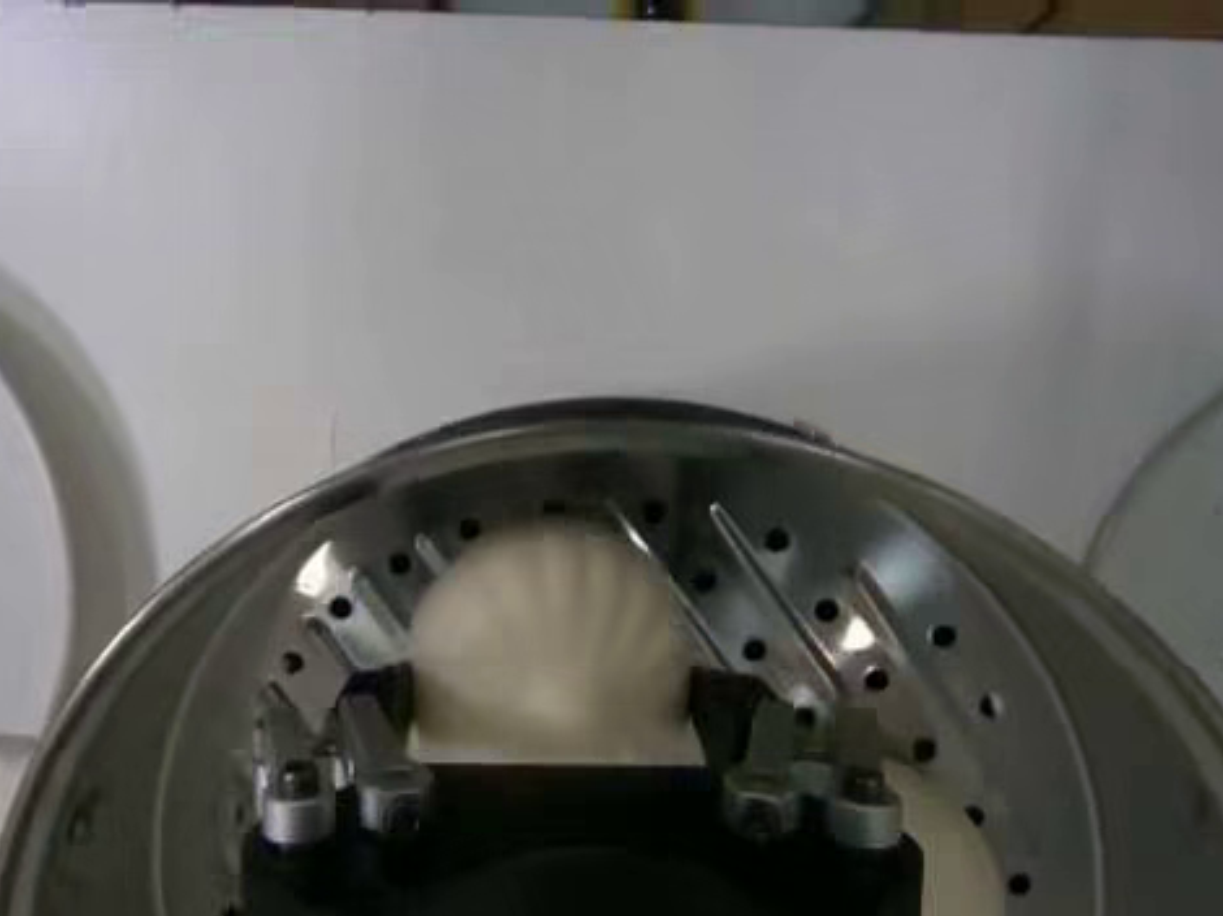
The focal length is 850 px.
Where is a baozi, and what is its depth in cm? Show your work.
Pixel: (550, 638)
Opposite edges: (409, 642), (688, 642)
Size in pixels = 688 - 409 = 279 px
Actual size ≈ 7.6 cm
Distance = focal length × actual size / size in pixels = 850 × 7.6 / 279 = 23.2 cm
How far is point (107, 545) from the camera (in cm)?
41.1
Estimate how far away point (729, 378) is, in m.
0.379
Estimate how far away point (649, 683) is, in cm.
22.6
